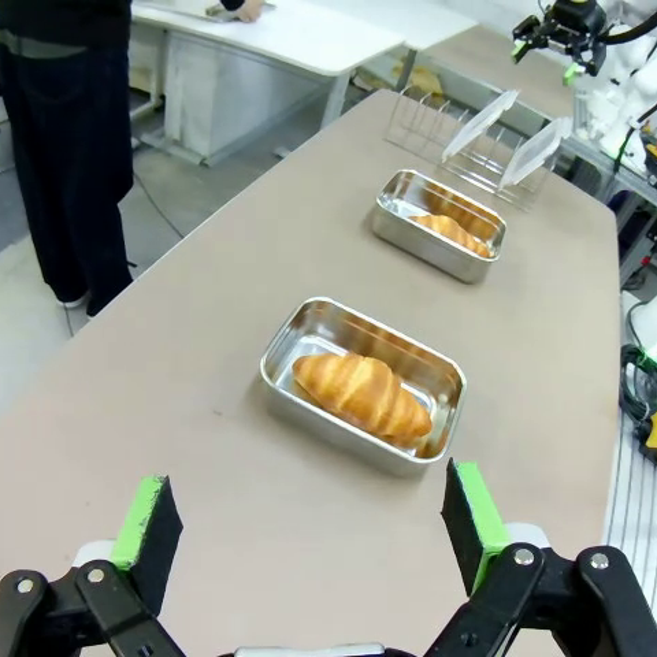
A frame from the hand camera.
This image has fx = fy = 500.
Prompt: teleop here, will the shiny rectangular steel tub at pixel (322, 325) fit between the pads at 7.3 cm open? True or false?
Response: false

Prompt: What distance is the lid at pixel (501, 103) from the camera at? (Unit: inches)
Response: 29.0 in

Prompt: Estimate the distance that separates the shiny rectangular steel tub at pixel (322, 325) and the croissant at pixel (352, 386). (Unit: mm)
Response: 80 mm

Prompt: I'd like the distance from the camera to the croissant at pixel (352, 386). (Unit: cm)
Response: 45.7 cm

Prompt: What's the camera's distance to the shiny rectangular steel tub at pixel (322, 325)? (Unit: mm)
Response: 505 mm

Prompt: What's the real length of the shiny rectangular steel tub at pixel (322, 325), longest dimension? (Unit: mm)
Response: 189 mm

